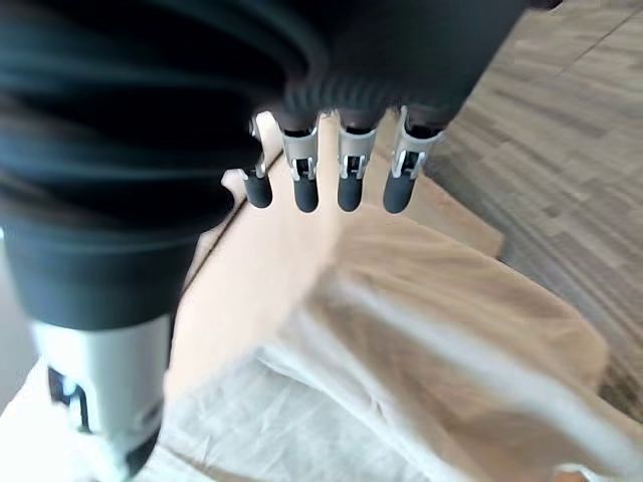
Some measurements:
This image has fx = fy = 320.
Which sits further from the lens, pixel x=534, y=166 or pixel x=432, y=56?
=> Pixel x=534, y=166
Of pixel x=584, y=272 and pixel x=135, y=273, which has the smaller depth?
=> Pixel x=135, y=273
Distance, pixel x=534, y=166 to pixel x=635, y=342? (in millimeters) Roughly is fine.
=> Around 422 mm
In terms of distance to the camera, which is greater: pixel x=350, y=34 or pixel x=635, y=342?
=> Pixel x=635, y=342
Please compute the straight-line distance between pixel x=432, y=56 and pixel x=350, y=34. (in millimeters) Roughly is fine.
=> Around 22 mm
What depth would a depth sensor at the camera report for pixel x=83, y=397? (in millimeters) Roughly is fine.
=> Around 74 mm
